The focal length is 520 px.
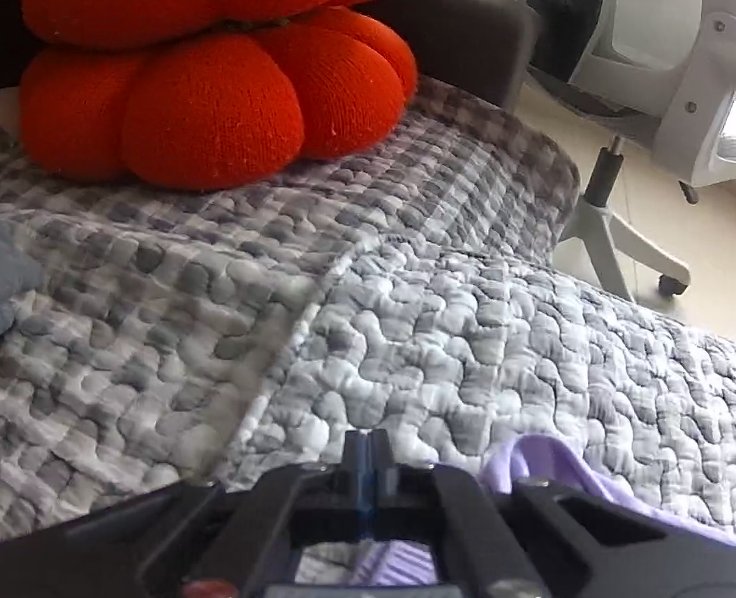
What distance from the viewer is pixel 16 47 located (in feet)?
1.294

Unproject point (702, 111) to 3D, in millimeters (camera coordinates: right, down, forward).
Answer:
(424, -242, 532)

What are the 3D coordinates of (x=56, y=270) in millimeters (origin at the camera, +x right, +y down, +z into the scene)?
(-179, -18, 262)

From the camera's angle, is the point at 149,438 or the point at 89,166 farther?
the point at 89,166

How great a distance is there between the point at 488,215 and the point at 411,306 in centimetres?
22.5

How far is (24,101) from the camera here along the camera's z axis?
343mm

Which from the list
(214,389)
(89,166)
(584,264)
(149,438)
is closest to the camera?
(149,438)

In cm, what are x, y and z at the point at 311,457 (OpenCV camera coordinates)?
(-2.2, 6.2, 19.6)

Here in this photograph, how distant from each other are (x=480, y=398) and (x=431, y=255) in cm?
12.7

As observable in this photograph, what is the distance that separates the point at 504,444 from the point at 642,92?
0.600 m

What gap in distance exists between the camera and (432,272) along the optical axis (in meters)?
0.295

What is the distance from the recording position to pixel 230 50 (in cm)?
34.1

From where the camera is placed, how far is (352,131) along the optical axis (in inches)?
14.85

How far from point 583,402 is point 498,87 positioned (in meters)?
0.412

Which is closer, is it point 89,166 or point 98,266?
point 98,266

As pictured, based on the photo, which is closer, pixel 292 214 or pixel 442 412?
pixel 442 412

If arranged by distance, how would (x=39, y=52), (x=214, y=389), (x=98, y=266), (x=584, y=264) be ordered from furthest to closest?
1. (x=584, y=264)
2. (x=39, y=52)
3. (x=98, y=266)
4. (x=214, y=389)

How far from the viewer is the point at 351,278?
26.9 centimetres

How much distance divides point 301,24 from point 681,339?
0.380 m

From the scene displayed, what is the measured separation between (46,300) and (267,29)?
10.78 inches

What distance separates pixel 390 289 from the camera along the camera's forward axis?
26.8 cm

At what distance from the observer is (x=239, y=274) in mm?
266

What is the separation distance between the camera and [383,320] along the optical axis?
252 mm
